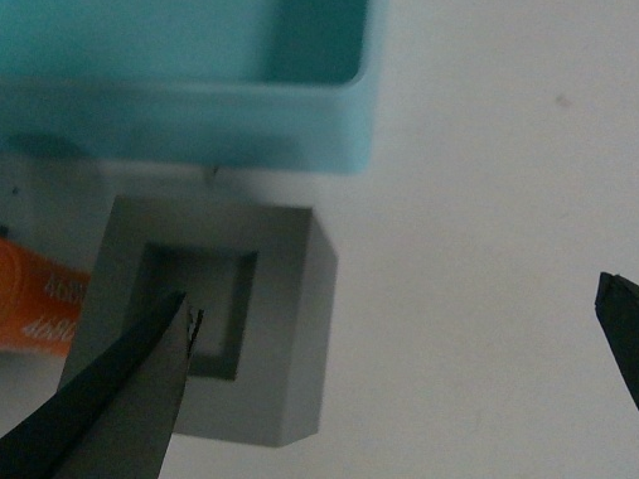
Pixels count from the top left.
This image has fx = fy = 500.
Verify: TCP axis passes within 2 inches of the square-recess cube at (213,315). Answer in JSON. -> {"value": false}
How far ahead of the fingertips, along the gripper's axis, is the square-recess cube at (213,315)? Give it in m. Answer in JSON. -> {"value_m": 0.08}
